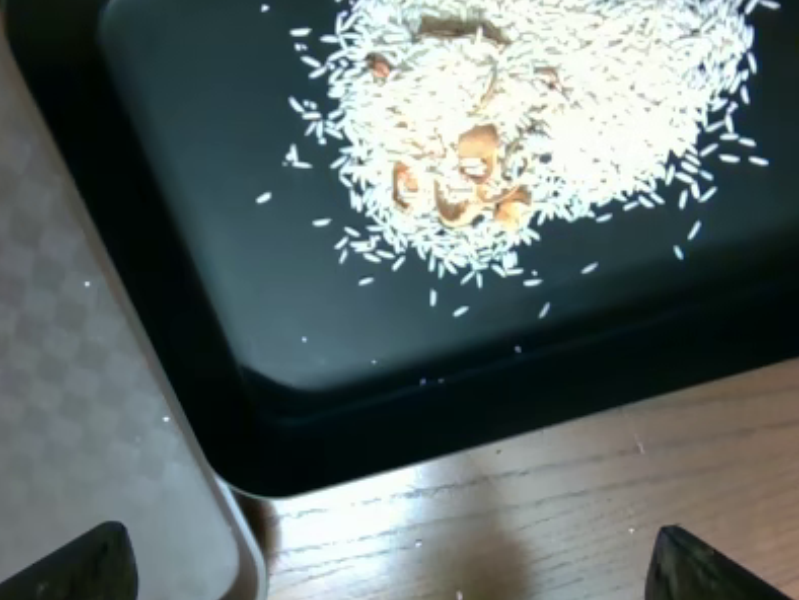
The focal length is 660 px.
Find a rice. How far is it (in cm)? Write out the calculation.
Location: (585, 67)
Edge pixels: (307, 128), (706, 128)
Apparent span = 706 - 307 = 399 px
True span ~ 13.9 cm
Distance from the camera = focal length * true span / apparent span = 660 * 13.9 / 399 = 23.0 cm
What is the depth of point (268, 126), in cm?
23.0
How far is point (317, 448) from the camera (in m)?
0.26
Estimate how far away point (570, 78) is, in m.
0.22
